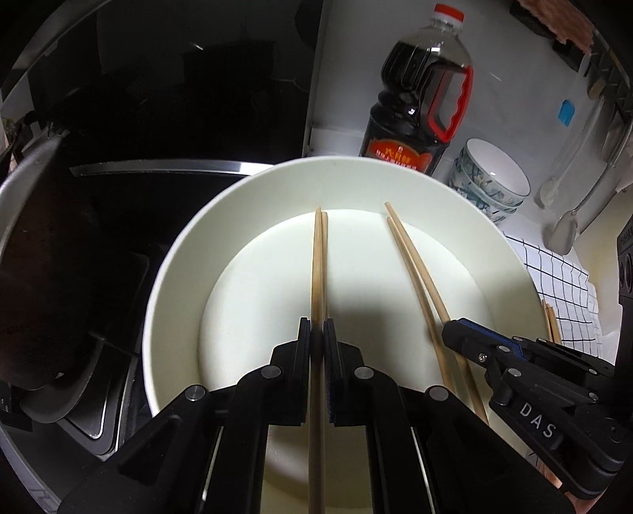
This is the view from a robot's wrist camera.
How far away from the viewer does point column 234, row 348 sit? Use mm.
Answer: 157 millimeters
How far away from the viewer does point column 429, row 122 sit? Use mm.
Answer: 210 millimeters
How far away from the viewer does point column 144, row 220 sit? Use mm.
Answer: 237 millimeters
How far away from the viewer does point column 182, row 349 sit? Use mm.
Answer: 132 millimeters
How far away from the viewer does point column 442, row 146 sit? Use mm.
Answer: 228 millimeters
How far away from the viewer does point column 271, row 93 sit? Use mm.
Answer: 215 millimeters
